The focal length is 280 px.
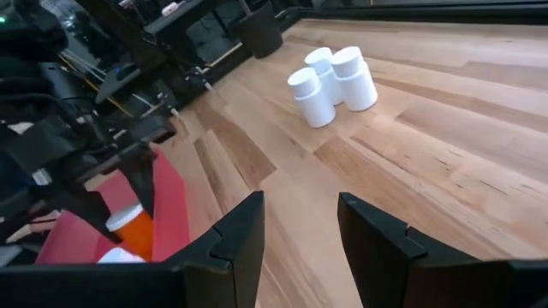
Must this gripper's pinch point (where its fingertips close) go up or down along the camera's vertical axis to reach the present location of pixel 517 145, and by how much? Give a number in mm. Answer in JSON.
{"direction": "up", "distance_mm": 25}

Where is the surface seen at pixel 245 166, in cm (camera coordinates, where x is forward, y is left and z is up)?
(39.4, 4.7, -1.8)

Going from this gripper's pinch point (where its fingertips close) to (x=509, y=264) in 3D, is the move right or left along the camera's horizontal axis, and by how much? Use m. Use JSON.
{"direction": "right", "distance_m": 0.019}

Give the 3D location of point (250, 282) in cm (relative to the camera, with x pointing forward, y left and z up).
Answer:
(7.8, 0.8, -3.7)

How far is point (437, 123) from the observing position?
28.1cm

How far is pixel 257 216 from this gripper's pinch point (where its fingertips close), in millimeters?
30

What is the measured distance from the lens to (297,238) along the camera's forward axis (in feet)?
0.88

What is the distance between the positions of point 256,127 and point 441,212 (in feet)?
1.00

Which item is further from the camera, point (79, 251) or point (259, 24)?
point (259, 24)

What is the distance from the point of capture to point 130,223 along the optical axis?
0.30 meters

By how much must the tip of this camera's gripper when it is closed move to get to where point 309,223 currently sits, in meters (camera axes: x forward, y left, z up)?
(0.164, -0.020, -0.051)

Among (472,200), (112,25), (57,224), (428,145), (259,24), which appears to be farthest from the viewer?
(259,24)

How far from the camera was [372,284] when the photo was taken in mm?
76

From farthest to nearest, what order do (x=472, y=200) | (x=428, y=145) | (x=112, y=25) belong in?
(x=112, y=25) > (x=428, y=145) > (x=472, y=200)

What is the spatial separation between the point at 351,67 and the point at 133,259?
1.001ft

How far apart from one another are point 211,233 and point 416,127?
10.96 inches

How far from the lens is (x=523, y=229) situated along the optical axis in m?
0.18

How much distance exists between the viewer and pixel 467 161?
237mm

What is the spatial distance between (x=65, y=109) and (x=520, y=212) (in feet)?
1.33

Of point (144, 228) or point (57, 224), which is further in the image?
point (57, 224)

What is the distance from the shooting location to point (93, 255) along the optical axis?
16.36 inches

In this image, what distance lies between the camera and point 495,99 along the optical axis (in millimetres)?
266

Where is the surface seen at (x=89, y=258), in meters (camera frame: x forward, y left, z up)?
(0.406, 0.281, -0.157)

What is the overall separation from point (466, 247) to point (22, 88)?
0.40 m

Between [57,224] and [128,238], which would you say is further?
[57,224]

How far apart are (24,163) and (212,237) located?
0.26 meters

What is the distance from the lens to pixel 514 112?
247 millimetres
